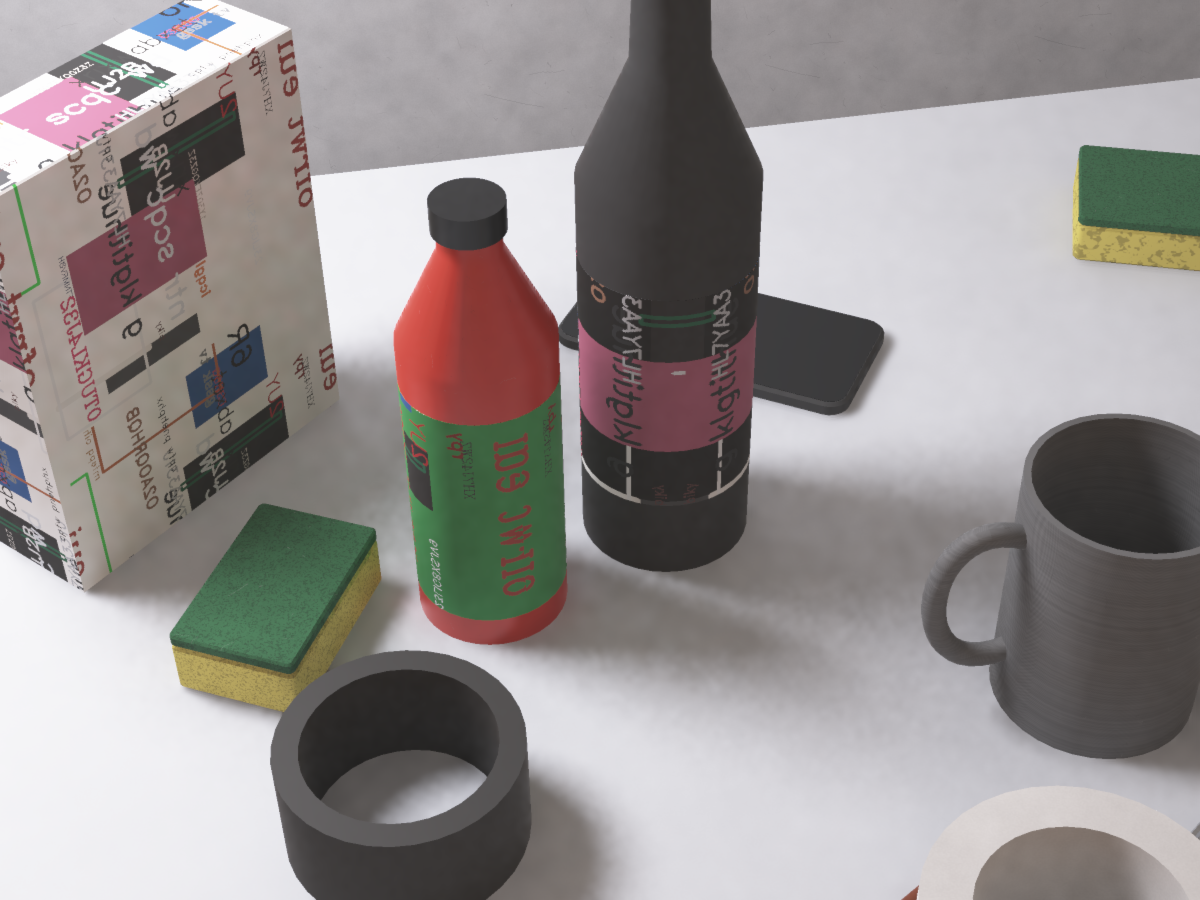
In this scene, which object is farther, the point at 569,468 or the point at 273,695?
the point at 569,468

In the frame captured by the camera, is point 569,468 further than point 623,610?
Yes

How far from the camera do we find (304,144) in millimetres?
861

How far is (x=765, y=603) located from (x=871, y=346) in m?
0.19

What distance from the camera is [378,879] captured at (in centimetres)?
70.1

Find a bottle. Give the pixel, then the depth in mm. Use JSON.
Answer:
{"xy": [482, 427], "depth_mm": 750}

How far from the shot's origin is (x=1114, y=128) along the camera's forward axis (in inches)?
45.04

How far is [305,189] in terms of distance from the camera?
2.865ft

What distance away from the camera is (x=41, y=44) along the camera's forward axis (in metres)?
1.34

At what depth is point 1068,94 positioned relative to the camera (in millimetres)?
1175

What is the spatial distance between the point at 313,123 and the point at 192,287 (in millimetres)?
607

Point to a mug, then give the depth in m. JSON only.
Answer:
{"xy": [1084, 602], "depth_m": 0.727}

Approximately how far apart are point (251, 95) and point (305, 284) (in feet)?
0.36

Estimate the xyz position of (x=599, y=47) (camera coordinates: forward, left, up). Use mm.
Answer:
(1421, 0, 298)

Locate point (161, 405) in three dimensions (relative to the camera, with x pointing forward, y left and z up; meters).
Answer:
(0.850, 0.194, 0.020)

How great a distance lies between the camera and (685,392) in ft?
2.61

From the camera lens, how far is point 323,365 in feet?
3.07

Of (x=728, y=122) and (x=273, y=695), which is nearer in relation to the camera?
(x=728, y=122)

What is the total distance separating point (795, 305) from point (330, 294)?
0.811 ft
